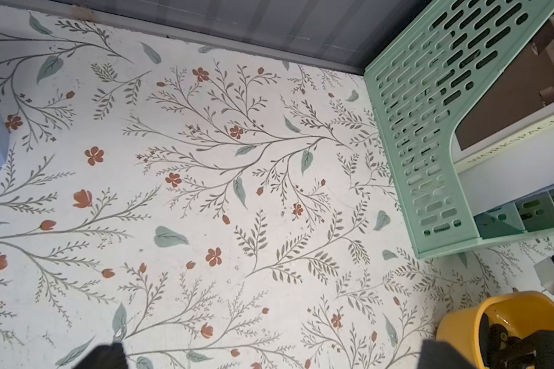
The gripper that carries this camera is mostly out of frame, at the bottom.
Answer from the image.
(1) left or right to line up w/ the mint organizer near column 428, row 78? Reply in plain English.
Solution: Right!
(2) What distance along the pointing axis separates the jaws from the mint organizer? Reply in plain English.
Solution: That'd be 35.0 centimetres.
